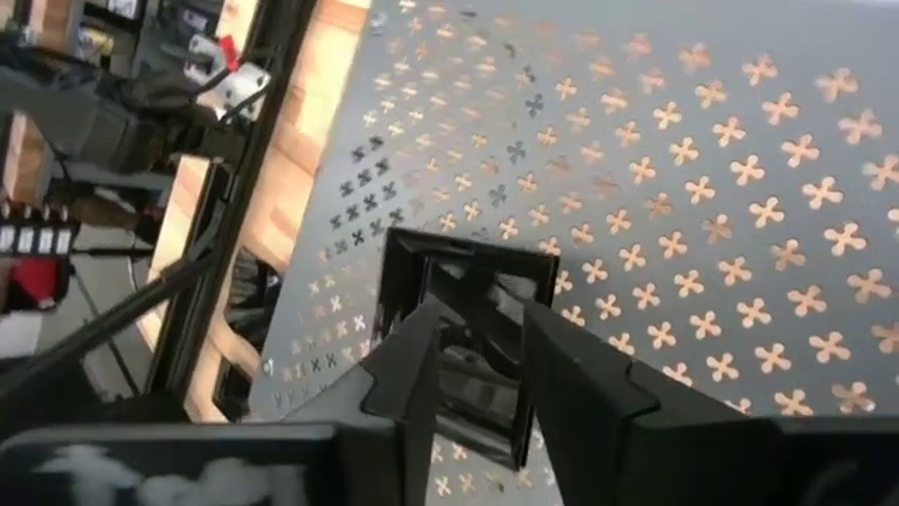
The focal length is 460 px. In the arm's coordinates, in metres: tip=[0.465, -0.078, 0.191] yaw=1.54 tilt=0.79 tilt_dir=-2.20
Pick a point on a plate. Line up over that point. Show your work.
Plate: pixel (464, 352)
Going straight down, the gripper lands at: (563, 317)
Error right in the image ≈ -0.024 m
Error up in the image ≈ -0.010 m
Image right, in the arm's axes = (cos(yaw), sin(yaw)) = (cos(1.54), sin(1.54)) = (0.031, 1.000)
Image up, in the arm's axes = (-sin(yaw), cos(yaw)) = (-1.000, 0.031)
Move = error right × image right + error up × image up = -0.024 × (0.031, 1.000) + (-0.010) × (-1.000, 0.031) = (0.009, -0.024) m
Goal = tip + move = (0.465, -0.078) + (0.009, -0.024) = (0.474, -0.102) m
Length of the move = √(0.009² + (-0.024)²) = 0.026 m
Lined up already (within 0.02 m)? 0.026 ≥ 0.02, so no
